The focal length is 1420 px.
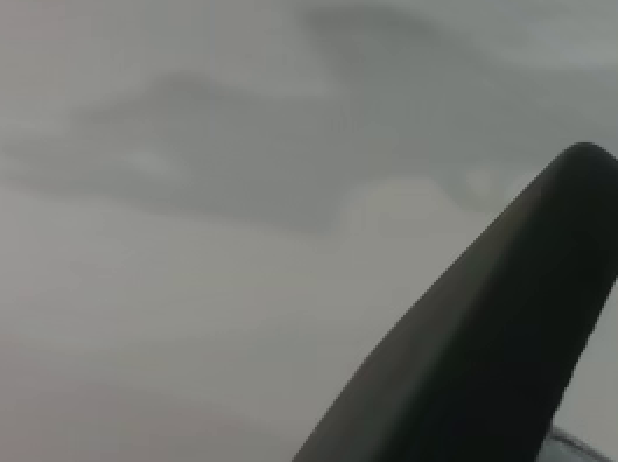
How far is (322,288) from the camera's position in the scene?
338 mm

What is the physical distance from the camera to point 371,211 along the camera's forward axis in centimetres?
37.7

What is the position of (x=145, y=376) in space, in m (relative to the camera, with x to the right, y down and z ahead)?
(-0.033, 0.030, 0.296)

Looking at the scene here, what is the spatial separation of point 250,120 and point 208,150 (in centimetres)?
2.6

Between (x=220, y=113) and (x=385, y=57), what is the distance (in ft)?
0.274

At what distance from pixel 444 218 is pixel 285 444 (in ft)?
0.378

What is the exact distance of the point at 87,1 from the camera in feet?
1.541

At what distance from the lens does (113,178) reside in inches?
14.48

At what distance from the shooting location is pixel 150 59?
1.440 feet

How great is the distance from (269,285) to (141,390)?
0.175 ft

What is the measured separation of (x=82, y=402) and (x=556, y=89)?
0.244m

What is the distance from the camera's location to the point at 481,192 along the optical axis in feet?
1.306

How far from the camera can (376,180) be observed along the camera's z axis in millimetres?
394

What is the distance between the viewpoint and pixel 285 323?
32.2cm

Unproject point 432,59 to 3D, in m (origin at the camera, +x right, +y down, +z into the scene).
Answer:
(0.042, -0.058, 0.482)

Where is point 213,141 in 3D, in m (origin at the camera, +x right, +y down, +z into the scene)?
(-0.026, -0.025, 0.397)

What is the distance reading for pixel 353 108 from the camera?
0.433 m

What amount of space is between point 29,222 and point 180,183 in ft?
0.149
